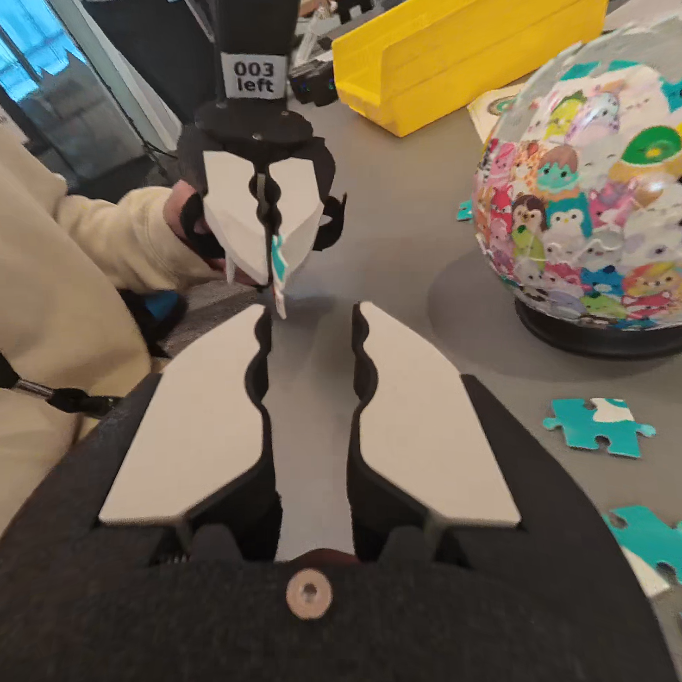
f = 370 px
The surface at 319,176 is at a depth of 212 millimeters.
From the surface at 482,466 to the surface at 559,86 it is 149 millimeters.
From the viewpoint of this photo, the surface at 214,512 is 65 millimeters away.
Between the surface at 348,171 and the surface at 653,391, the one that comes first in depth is the surface at 653,391.
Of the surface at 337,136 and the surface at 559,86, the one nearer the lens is the surface at 559,86.
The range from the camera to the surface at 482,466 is 73 millimeters.
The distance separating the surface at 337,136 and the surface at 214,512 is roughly 625 millimeters.
